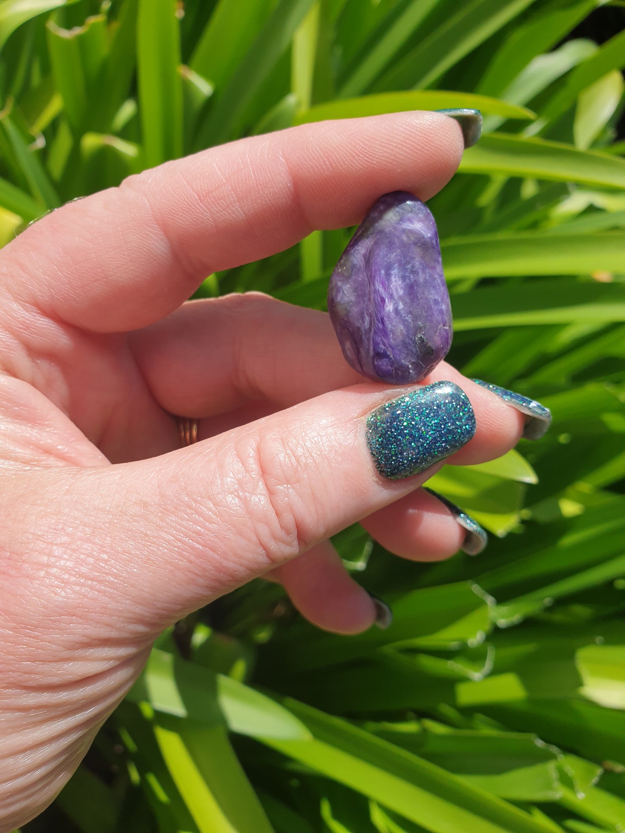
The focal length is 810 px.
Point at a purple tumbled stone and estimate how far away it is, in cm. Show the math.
Pixel: (392, 294)
Opposite edges: (392, 382), (396, 191)
Apparent span = √((396 − 392)² + (382 − 191)²) = 191 px
Real span ≈ 2.8 cm
Distance = focal length × real span / apparent span = 810 × 2.8 / 191 = 11.9 cm
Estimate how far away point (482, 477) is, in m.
0.158
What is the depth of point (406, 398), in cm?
11.6
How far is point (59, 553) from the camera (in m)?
0.107
